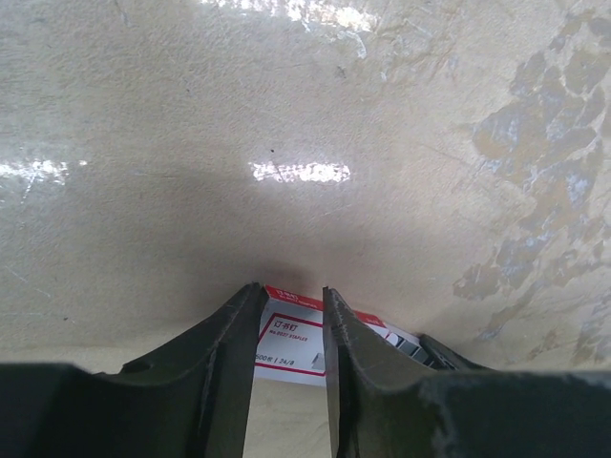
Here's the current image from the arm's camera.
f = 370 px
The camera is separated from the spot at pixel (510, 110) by 161 mm.
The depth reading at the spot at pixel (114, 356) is 141 mm.
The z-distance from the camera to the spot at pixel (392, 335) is 186 mm.
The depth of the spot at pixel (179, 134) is 115 mm.
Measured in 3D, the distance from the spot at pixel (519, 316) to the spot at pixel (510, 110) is 144 mm.
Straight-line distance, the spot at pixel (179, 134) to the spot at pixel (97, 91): 24 mm.
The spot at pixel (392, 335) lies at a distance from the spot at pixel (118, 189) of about 139 mm.
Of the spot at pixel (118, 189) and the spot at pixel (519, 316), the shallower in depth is the spot at pixel (118, 189).
